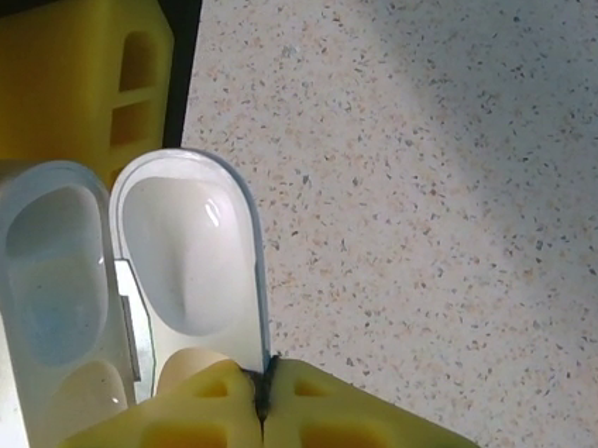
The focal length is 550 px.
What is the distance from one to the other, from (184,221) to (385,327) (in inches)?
8.88

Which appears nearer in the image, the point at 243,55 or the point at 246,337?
the point at 246,337

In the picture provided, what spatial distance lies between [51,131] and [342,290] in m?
0.225

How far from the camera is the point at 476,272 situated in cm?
29.2

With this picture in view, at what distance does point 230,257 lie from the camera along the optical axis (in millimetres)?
80

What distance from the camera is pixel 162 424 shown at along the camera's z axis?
0.231ft

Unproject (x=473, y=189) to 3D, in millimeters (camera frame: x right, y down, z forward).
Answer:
(90, -18, 295)

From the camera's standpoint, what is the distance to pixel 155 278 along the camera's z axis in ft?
0.274

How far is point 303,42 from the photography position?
0.303 m

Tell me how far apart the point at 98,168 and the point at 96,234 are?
0.035 feet

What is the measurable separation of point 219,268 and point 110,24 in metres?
0.039

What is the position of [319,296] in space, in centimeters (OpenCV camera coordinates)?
(1.0, 3.8, 29.4)

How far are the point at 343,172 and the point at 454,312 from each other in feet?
0.299

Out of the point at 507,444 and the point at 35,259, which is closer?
the point at 35,259

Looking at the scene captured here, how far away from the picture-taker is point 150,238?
82mm

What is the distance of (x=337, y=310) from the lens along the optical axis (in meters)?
0.293

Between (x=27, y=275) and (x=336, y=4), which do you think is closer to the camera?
(x=27, y=275)

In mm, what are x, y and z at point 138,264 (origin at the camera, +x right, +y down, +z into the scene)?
(-24, 6, 83)

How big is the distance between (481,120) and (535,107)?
1.12 inches

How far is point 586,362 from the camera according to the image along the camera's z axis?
0.287 metres

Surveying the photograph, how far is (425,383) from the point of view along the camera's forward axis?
0.289 meters
